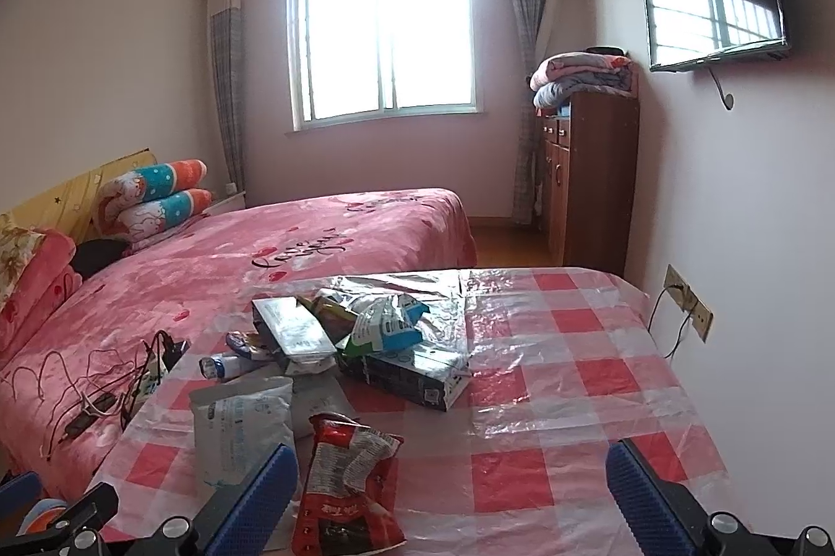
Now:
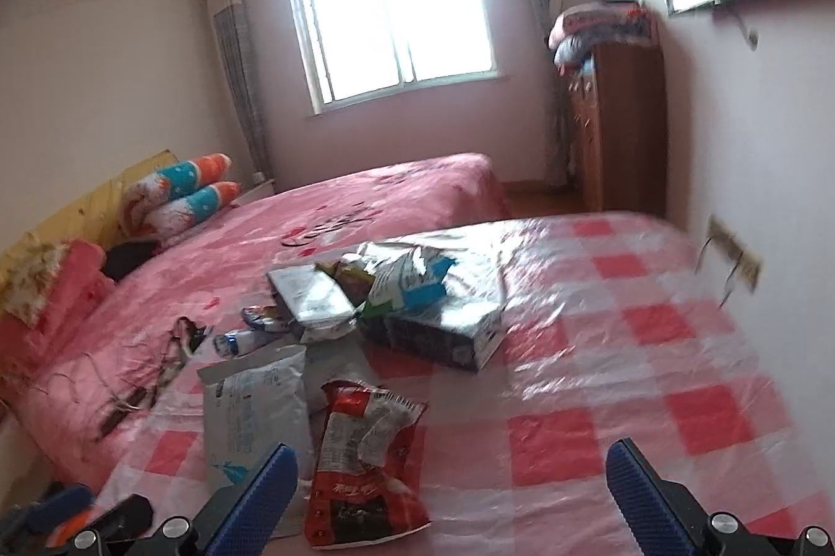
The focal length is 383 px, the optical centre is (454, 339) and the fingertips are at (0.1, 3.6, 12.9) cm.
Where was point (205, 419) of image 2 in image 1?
[196, 438]
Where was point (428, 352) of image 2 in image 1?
[401, 391]
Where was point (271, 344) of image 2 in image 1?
[257, 372]
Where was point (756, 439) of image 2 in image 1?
[690, 480]
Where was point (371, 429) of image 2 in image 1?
[356, 459]
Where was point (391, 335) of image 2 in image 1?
[367, 373]
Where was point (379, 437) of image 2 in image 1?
[362, 465]
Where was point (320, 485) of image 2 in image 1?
[308, 506]
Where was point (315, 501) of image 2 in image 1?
[303, 519]
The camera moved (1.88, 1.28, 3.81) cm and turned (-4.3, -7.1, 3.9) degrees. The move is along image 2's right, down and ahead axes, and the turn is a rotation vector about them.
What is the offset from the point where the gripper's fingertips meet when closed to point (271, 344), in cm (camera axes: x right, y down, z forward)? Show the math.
Match in image 1: (257, 372)
Lens distortion: too large to triangulate
Depth by eye ≈ 31.8 cm
Right of the camera ≈ -16.6 cm
Down from the camera ≈ 0.5 cm
From the fingertips = (right, down, depth) - fingertips = (-16.6, 0.5, 31.8) - (0.1, 3.6, 12.9) = (-16.7, -3.1, 18.9) cm
Between the fingers? no
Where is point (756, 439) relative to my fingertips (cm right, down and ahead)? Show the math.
Match in image 1: (690, 480)
Lens distortion: too large to triangulate
Depth by eye ≈ 19.1 cm
Right of the camera ≈ 20.4 cm
Down from the camera ≈ 6.8 cm
From the fingertips = (right, down, depth) - fingertips = (20.4, 6.8, 19.1) - (0.1, 3.6, 12.9) = (20.3, 3.2, 6.2) cm
Between the fingers? no
